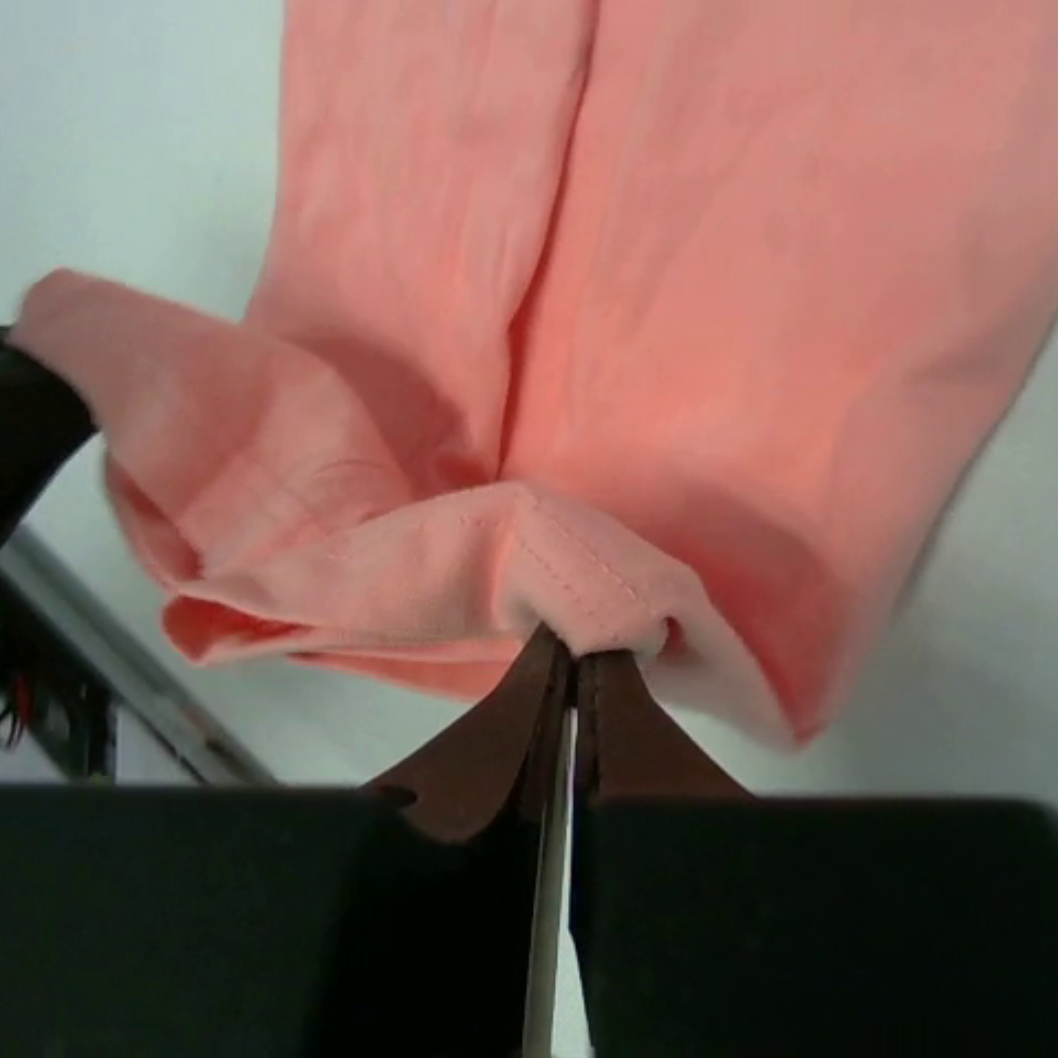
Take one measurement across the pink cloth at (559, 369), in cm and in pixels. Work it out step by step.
True span ≈ 21.3 cm
Edge pixels: (54, 369), (1026, 369)
Apparent span = 1026 − 54 = 972 px
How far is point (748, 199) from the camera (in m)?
0.196
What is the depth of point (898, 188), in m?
0.178
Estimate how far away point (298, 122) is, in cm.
26.4
